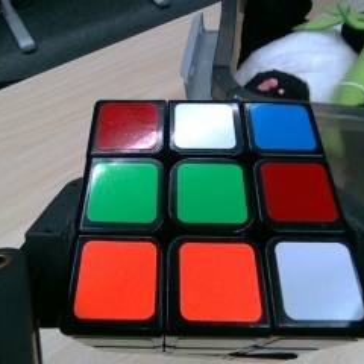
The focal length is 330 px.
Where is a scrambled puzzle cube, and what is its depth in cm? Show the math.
Pixel: (213, 217)
Edge pixels: (78, 226), (348, 231)
Size in pixels = √((348 - 78)² + (231 - 226)²) = 270 px
Physical size ≈ 6.0 cm
Distance = focal length · physical size / size in pixels = 330 · 6.0 / 270 = 7.3 cm
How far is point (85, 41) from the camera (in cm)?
159.4
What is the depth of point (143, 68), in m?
0.410
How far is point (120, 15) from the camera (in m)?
1.731
